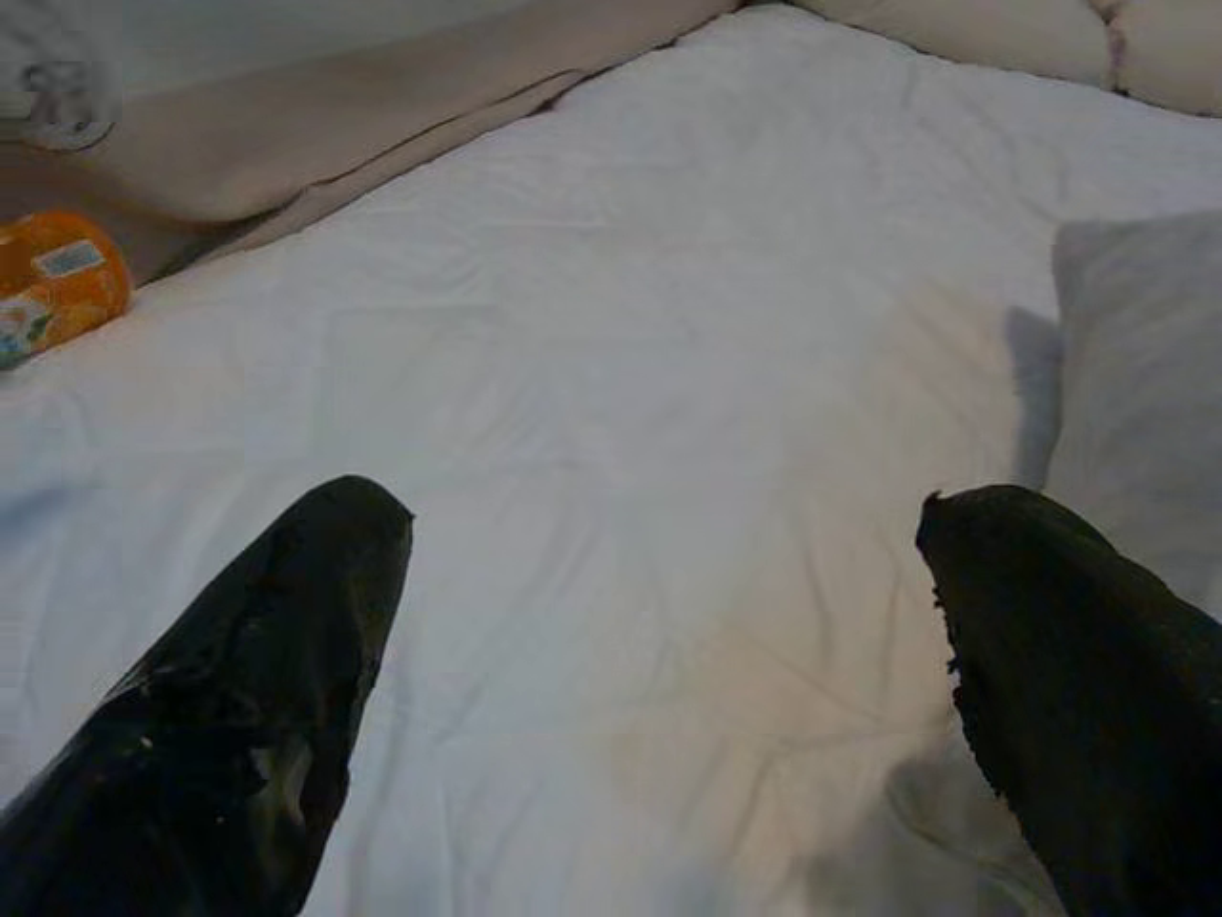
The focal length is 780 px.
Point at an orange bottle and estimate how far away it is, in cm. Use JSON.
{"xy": [60, 281], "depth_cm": 35.4}
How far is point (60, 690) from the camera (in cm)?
25.9
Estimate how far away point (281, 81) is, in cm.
46.3
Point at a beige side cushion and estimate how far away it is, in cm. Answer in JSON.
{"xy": [380, 117], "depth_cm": 52.2}
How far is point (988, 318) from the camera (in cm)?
48.4
